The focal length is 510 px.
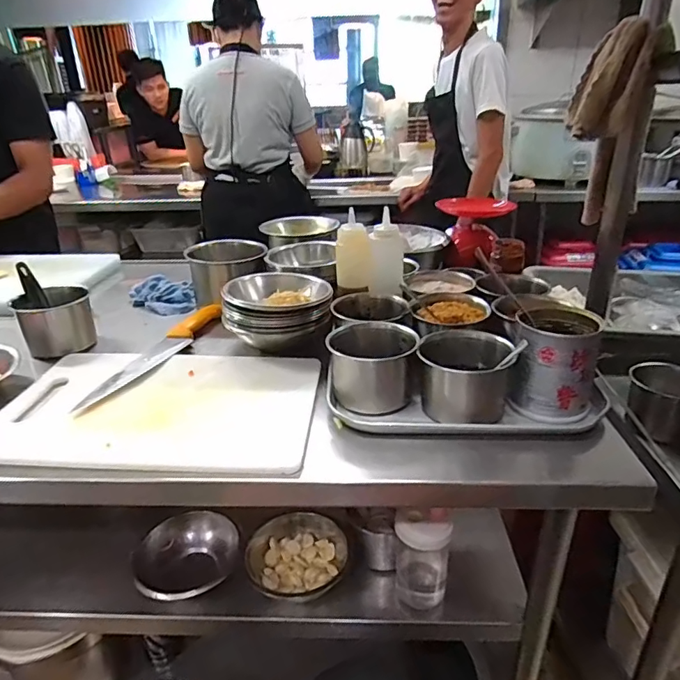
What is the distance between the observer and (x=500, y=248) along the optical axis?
0.895 metres

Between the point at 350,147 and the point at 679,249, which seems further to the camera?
the point at 350,147

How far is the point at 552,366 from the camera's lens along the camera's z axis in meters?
0.599

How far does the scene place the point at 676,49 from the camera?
76.1 centimetres

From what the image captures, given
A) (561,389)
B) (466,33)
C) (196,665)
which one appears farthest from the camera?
(466,33)

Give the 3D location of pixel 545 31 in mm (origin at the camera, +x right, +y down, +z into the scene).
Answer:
(891, -1334, 2194)

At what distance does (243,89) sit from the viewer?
5.247 feet

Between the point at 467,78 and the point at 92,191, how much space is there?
1.849 meters

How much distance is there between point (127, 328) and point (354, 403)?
0.496 metres

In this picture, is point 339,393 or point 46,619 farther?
point 46,619

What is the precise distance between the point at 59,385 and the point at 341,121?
6.941 ft

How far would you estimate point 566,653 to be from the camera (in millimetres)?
996

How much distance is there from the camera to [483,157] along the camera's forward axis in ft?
5.437

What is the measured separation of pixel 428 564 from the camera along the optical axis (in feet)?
2.607

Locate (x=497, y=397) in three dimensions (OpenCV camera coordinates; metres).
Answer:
(0.197, 0.072, 0.635)

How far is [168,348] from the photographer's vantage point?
0.817 m

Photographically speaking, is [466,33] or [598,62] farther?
[466,33]

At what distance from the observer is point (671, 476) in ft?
2.355

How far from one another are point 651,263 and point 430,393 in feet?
6.126

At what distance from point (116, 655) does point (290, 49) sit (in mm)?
2454

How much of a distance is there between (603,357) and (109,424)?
2.920 ft

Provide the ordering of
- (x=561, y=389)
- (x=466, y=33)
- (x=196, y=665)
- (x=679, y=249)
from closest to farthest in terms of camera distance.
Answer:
(x=561, y=389)
(x=196, y=665)
(x=466, y=33)
(x=679, y=249)

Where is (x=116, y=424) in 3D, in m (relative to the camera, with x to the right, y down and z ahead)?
(-0.278, 0.105, 0.629)
